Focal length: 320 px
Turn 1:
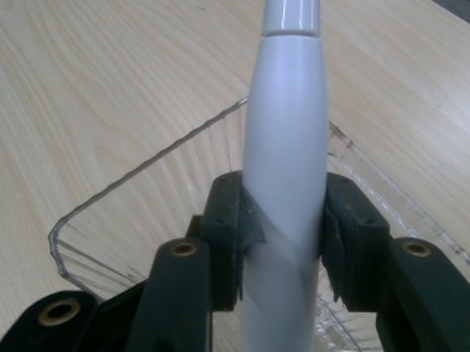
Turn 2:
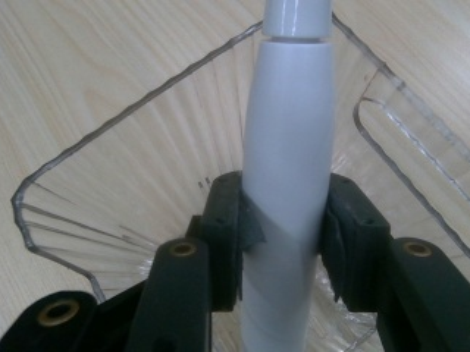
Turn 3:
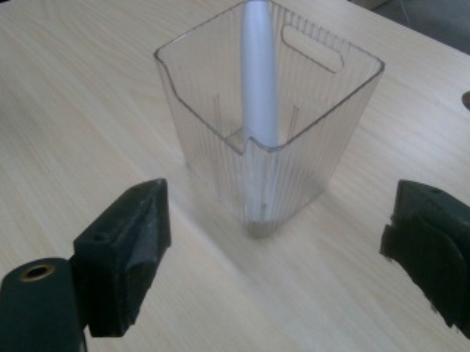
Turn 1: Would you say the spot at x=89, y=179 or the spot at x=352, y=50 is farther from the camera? The spot at x=352, y=50 is further away.
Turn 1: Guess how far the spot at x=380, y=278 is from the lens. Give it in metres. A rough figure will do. The depth is 0.07 m.
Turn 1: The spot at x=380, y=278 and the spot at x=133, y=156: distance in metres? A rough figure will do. Somewhere around 0.20 m.
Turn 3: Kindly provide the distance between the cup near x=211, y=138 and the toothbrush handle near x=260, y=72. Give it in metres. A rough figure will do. 0.05 m or so.
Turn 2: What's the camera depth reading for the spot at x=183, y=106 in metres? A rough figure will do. Depth: 0.20 m.
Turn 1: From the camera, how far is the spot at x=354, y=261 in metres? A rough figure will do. About 0.07 m from the camera.
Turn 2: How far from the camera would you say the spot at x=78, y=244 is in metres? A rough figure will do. I'd say 0.18 m.
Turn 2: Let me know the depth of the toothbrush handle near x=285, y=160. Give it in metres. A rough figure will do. Roughly 0.08 m.
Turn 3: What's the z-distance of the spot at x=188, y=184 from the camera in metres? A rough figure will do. About 0.27 m.
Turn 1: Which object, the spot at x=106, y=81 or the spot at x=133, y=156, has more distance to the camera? I think the spot at x=106, y=81.
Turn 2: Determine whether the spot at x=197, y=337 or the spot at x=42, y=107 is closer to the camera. The spot at x=197, y=337, it seems.
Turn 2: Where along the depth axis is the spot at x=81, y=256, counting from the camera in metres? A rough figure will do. That's 0.18 m.
